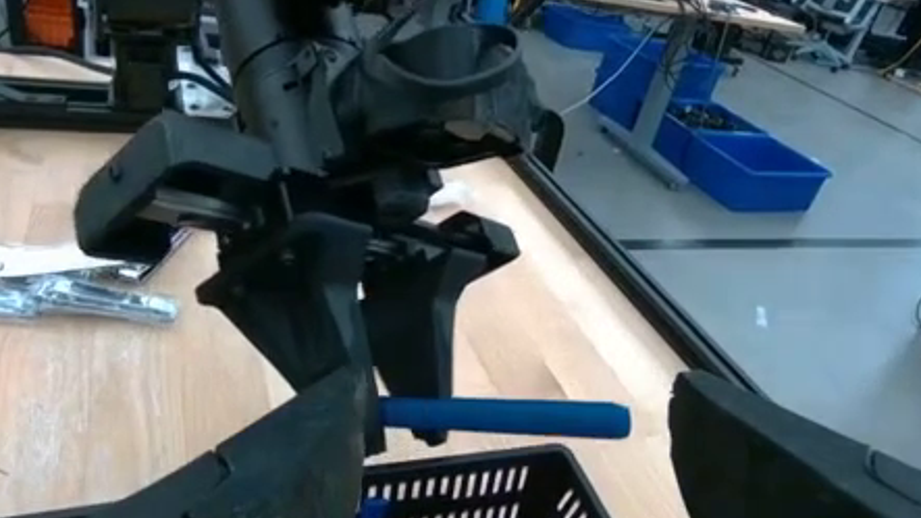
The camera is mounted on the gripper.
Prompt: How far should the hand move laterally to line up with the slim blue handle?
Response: left by 2.3 cm

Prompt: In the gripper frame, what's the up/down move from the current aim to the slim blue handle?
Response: down by 6.7 cm

